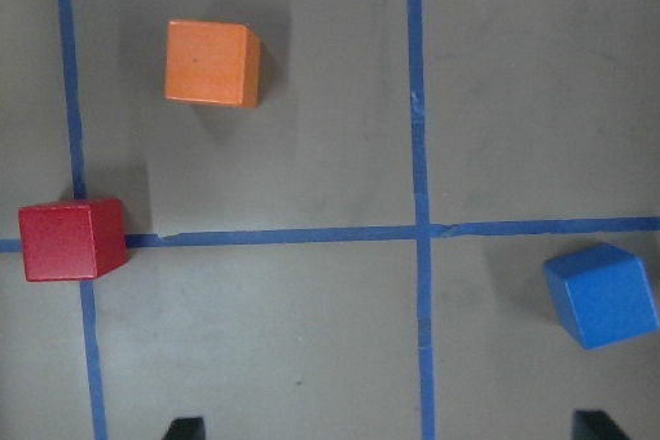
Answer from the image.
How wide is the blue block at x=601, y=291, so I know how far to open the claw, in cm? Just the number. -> 5.9
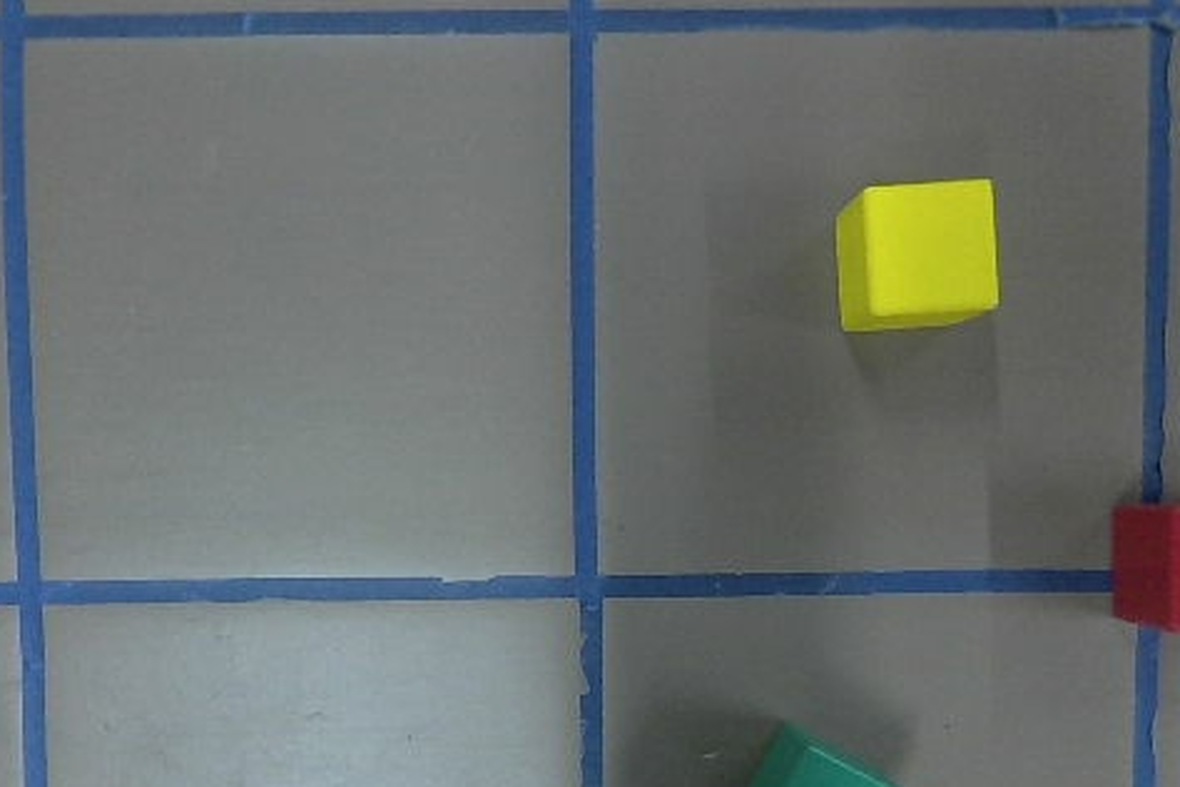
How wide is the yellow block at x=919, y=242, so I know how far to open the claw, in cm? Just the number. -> 5.8
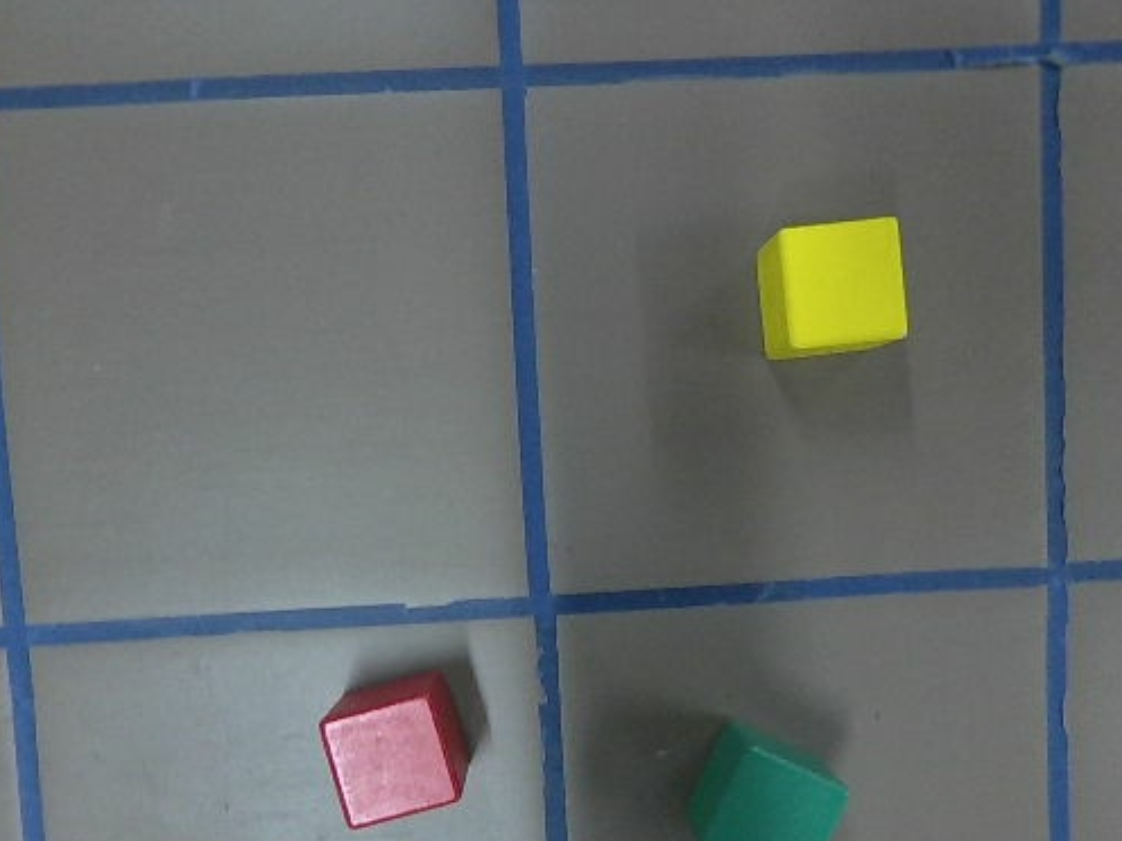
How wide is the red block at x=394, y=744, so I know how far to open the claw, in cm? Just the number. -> 5.5
